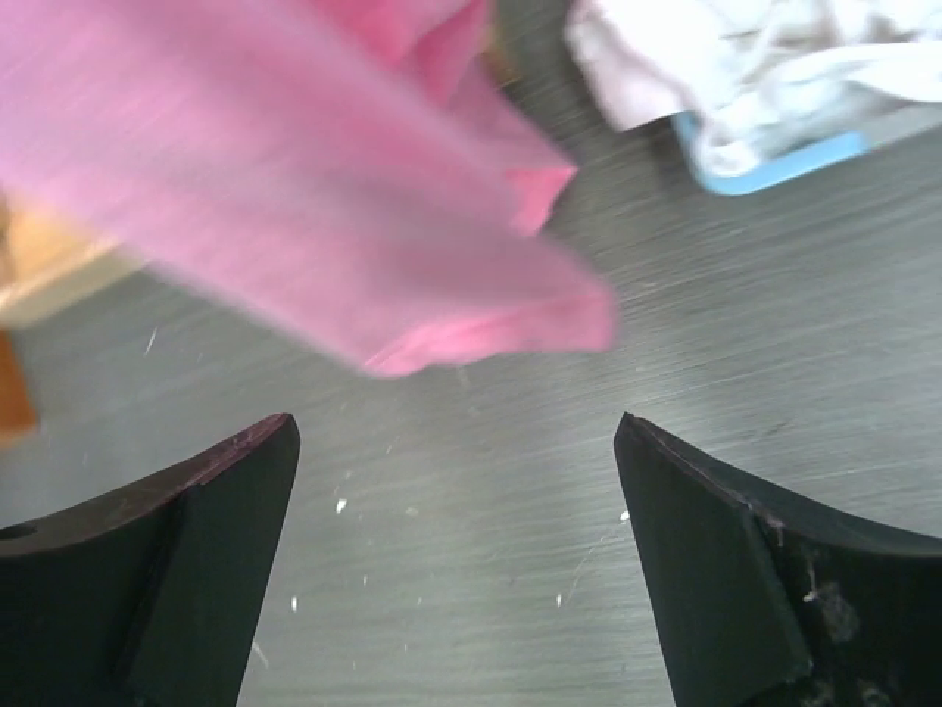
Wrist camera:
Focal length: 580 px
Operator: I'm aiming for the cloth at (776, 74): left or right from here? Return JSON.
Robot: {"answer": "right"}
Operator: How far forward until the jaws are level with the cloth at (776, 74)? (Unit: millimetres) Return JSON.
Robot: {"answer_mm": 181}
